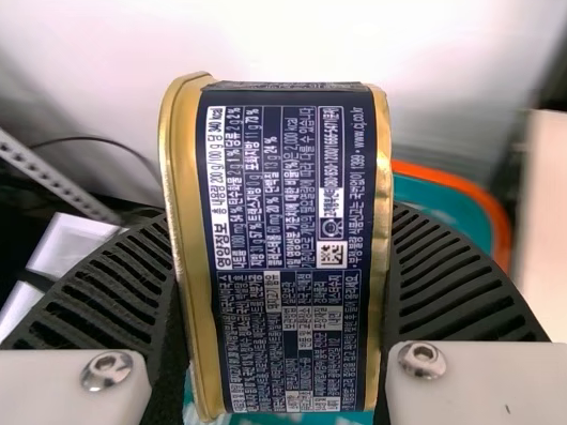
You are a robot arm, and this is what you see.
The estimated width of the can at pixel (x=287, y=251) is 4.8 cm.
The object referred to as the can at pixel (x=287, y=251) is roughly 8.4 cm long.
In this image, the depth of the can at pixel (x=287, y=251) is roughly 9.4 cm.
